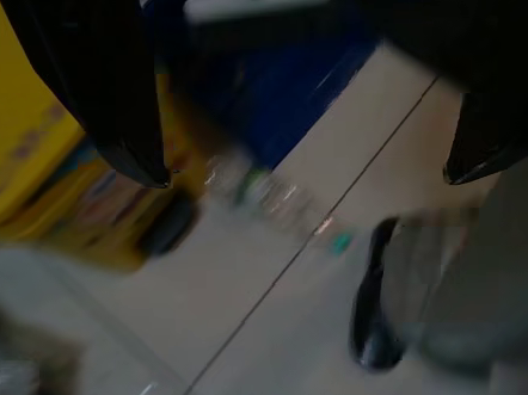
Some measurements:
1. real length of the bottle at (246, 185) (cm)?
Roughly 21.7cm.
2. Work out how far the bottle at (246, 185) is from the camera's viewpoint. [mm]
Roughly 626mm.
